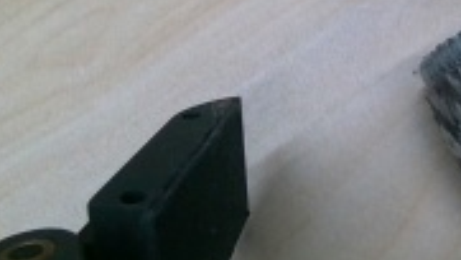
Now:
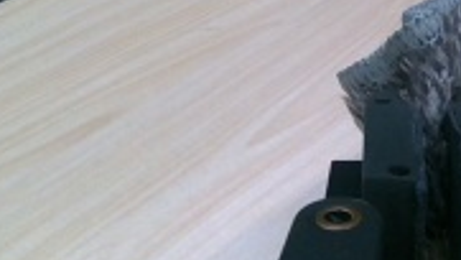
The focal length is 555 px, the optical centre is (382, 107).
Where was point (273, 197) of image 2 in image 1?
out of view
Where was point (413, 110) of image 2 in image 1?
moved
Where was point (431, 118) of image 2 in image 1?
moved
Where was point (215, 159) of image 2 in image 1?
out of view
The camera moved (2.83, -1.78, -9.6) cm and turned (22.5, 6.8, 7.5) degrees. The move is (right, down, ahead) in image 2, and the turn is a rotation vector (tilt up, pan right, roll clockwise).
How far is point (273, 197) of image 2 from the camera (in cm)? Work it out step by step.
In image 1: out of view, so can't triangulate
Estimated depth ≈ 22.0 cm
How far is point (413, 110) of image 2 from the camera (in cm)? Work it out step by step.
In image 1: it moved, so can't triangulate
Estimated depth ≈ 9.8 cm
